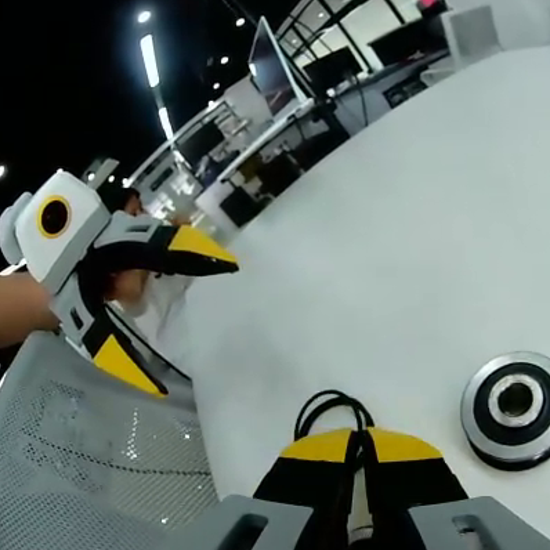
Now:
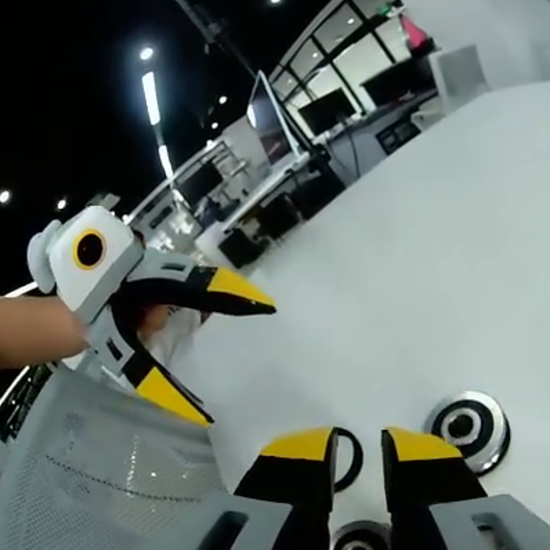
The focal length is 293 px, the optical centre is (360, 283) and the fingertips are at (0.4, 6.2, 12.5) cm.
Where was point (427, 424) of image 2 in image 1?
[467, 396]
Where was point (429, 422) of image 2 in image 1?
[469, 392]
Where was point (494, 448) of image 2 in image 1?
out of view
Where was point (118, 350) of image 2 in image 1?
[80, 319]
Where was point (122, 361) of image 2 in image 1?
[82, 330]
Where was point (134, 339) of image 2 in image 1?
[99, 306]
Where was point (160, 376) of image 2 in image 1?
[116, 344]
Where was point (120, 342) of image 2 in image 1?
[83, 310]
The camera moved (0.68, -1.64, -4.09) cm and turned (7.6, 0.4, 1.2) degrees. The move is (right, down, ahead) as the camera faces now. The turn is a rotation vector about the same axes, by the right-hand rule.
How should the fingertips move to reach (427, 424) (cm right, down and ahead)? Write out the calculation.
Match in image 1: (467, 396)
Lens distortion: large, but it has little effect on this depth
Corrected for the turn = (467, 396) rotated by (-7.6, -0.4, -1.2) degrees = (474, 441)
Disparity in x = 474 - 427 = 47 px
Pixels from centre = 474 - 360 = 114 px
Depth = (focal length * move right - pixels from centre * move ahead) / disparity = (293 * 0.68 - 114 * (-4.09)) / 47 = (199.24 - (-466.26)) / 47 = 665.5 / 47 = 14.2 cm
Right of the camera ~ 3.6 cm
Down from the camera ~ 7.7 cm
Offset = (right, down, depth) - fingertips = (3.6, 7.7, 14.2) - (0.4, 6.2, 12.5) = (3.2, 1.5, 1.7) cm
Between the fingers? no
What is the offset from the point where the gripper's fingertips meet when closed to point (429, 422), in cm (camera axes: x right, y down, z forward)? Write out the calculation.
Match in image 1: (469, 392)
Lens distortion: large, but it has little effect on this depth
Corrected for the turn = (469, 392) rotated by (-7.6, -0.4, -1.2) degrees = (476, 436)
Disparity in x = 476 - 429 = 47 px
Pixels from centre = 476 - 360 = 116 px
Depth = (focal length * move right - pixels from centre * move ahead) / disparity = (293 * 0.68 - 116 * (-4.09)) / 47 = (199.24 - (-474.44)) / 47 = 673.68 / 47 = 14.3 cm
Right of the camera ~ 3.7 cm
Down from the camera ~ 7.5 cm
Offset = (right, down, depth) - fingertips = (3.7, 7.5, 14.3) - (0.4, 6.2, 12.5) = (3.3, 1.3, 1.8) cm
Between the fingers? no
